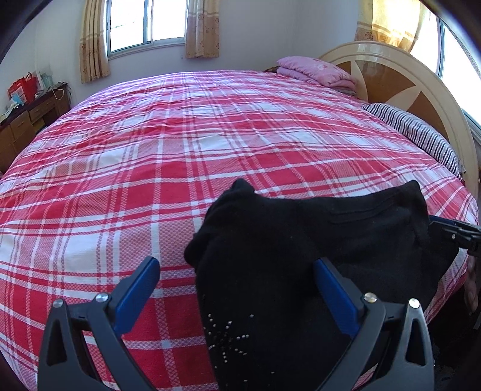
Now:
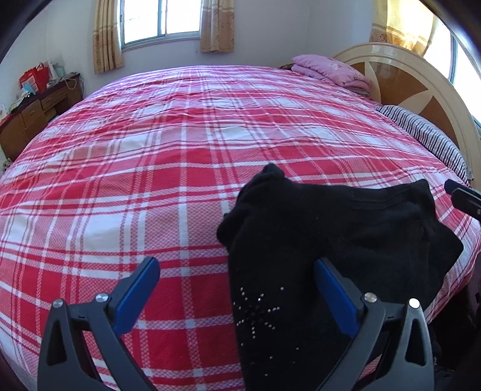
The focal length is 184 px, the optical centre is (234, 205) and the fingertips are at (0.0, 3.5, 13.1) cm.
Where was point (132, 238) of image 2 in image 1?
[108, 259]
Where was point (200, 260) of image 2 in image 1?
[173, 281]
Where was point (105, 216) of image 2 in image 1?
[83, 237]
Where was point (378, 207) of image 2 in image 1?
[363, 217]
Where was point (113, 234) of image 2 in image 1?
[90, 255]
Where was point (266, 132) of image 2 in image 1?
[245, 139]
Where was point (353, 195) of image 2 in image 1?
[333, 208]
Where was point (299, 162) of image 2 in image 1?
[278, 170]
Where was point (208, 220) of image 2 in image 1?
[180, 239]
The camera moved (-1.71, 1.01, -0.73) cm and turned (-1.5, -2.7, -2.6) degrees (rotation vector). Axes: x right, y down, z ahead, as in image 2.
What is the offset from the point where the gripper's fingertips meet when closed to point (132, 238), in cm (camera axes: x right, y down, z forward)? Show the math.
In image 1: (108, 259)
Lens distortion: too large to triangulate
Depth by eye: about 14.2 cm
Right of the camera: about -9.0 cm
Down from the camera: about 2.9 cm
Offset = (right, down, depth) - fingertips = (-9.0, 2.9, 14.2) - (0.0, 3.5, 13.1) = (-9.0, -0.6, 1.1) cm
Between the fingers? no
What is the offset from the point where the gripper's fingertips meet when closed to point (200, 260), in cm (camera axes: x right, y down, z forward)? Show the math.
In image 1: (173, 281)
Lens distortion: too large to triangulate
Depth by eye: about 14.0 cm
Right of the camera: about -2.7 cm
Down from the camera: about 4.4 cm
Offset = (right, down, depth) - fingertips = (-2.7, 4.4, 14.0) - (0.0, 3.5, 13.1) = (-2.7, 0.9, 0.9) cm
Between the fingers? maybe
